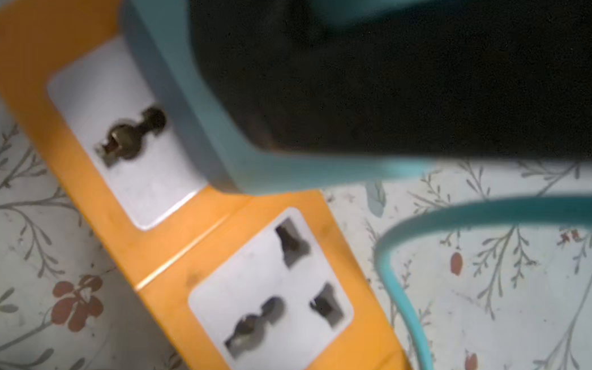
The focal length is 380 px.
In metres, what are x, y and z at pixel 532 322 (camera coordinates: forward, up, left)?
(0.185, -0.054, -0.094)

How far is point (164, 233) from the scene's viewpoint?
8.0 centimetres

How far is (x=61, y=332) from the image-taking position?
0.369 feet

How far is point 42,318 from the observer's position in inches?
4.37

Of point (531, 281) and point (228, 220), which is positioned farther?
point (531, 281)

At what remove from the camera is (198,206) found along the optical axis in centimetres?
8.3

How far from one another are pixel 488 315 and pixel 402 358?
0.079 m

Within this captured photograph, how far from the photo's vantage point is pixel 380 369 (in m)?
0.111

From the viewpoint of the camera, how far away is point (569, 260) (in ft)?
0.656

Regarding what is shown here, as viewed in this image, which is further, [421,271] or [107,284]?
[421,271]

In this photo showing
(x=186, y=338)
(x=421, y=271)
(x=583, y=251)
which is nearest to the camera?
(x=186, y=338)

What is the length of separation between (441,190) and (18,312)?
0.567 feet

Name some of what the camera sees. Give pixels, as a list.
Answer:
- orange plastic power strip [69, 31]

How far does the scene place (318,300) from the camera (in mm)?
105

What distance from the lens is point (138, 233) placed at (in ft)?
0.254

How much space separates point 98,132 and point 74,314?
0.077m

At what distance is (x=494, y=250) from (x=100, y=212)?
0.546ft

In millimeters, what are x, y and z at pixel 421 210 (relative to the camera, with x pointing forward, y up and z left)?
(177, -11, -49)
